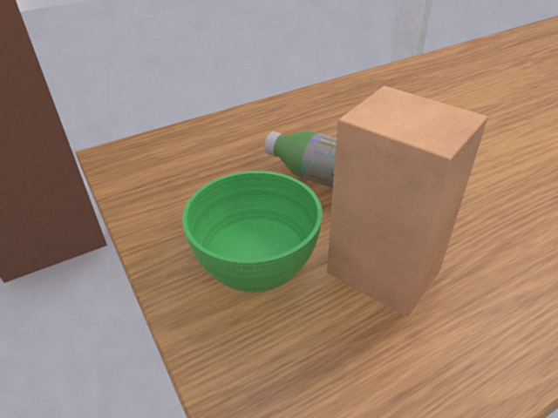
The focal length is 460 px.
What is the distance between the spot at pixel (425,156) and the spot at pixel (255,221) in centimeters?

23.6

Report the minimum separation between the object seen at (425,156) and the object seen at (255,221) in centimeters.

1.0

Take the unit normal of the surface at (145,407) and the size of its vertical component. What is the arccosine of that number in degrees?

0

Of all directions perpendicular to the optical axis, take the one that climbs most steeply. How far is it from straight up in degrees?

41

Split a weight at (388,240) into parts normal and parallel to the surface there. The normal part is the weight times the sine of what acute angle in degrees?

0

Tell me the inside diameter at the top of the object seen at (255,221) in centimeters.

12.5

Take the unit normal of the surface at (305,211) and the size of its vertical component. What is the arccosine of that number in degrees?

78

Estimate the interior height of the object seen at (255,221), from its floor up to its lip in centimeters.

5.4

